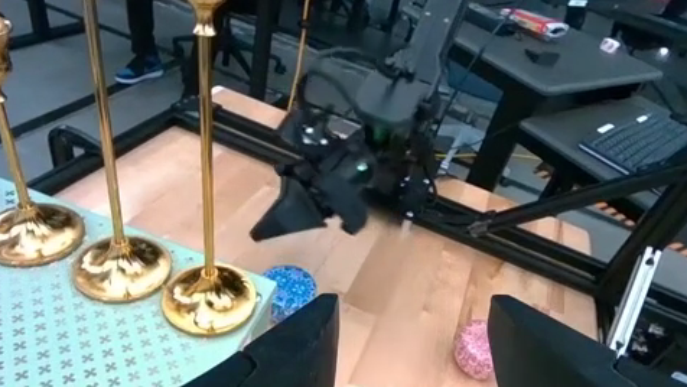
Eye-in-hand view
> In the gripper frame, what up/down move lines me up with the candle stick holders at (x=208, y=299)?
Down 104 millimeters.
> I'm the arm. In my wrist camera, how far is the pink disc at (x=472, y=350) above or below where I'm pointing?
Down 248 millimeters.
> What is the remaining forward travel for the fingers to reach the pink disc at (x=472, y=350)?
Approximately 352 millimeters.
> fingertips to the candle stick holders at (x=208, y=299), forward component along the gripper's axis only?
Approximately 201 millimeters.
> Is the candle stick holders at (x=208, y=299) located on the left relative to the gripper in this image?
Yes.
